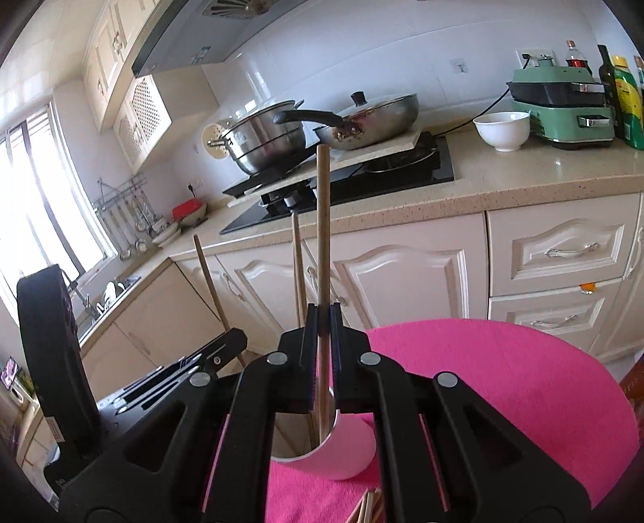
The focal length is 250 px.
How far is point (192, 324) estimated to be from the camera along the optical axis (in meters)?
1.07

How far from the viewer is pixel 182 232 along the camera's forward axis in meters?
1.43

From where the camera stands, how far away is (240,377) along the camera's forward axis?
0.229 ft

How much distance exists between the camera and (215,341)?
0.502ft

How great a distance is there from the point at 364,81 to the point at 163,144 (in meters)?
1.11

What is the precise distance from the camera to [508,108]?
591mm

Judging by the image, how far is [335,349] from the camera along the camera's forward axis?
0.09 meters

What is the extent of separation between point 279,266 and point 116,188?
4.610 feet

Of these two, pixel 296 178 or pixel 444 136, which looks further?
pixel 444 136

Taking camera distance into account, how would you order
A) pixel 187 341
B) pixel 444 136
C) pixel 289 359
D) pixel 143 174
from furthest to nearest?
pixel 143 174, pixel 187 341, pixel 444 136, pixel 289 359

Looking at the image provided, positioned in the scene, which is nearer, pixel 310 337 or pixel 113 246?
pixel 310 337

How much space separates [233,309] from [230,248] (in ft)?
1.44

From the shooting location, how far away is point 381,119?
20.90 inches

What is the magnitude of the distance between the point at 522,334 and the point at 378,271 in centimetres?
37.0

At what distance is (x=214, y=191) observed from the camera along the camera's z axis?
59.09 inches

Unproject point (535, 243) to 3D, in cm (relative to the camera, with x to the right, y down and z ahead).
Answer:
(40.4, -0.9, 34.6)

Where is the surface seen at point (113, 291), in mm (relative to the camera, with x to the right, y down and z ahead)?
(-1046, 215, 884)

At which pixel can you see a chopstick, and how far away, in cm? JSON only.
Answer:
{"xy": [322, 225], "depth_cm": 12.9}
